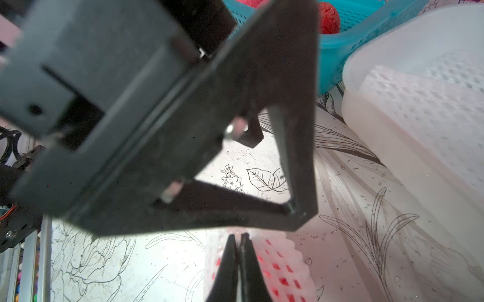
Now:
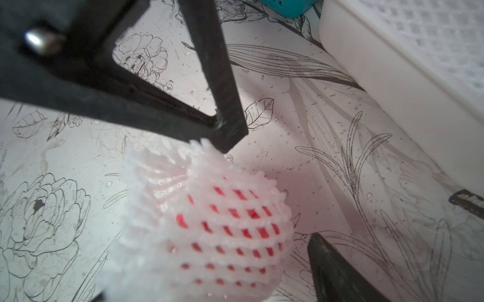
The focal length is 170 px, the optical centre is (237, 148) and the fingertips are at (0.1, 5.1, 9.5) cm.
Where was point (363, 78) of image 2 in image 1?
[385, 159]
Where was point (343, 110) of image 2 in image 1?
[367, 184]
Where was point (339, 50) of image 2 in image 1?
[361, 132]
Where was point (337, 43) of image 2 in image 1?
[358, 125]
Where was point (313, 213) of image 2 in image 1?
[337, 288]
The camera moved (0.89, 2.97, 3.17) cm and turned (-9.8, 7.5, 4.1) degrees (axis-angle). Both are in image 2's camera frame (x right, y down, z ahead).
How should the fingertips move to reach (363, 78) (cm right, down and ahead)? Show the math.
Match in image 1: (385, 159)
Lens distortion: small, but non-square pixels can throw off triangulation
Depth ≈ 15.9 cm
Right of the camera ≈ 11.7 cm
Down from the camera ≈ -6.1 cm
From the fingertips = (right, down, depth) - fingertips = (11.7, -6.1, 15.9) - (0.1, 5.1, 9.5) = (11.6, -11.2, 6.4) cm
Between the fingers? no
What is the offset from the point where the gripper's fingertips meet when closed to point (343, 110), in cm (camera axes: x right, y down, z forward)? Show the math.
Match in image 1: (367, 184)
Lens distortion: small, but non-square pixels can throw off triangulation
Depth ≈ 17.0 cm
Right of the camera ≈ 10.6 cm
Down from the camera ≈ -3.5 cm
From the fingertips = (right, down, depth) - fingertips = (10.6, -3.5, 17.0) - (0.1, 5.1, 9.5) = (10.5, -8.6, 7.5) cm
Between the fingers? no
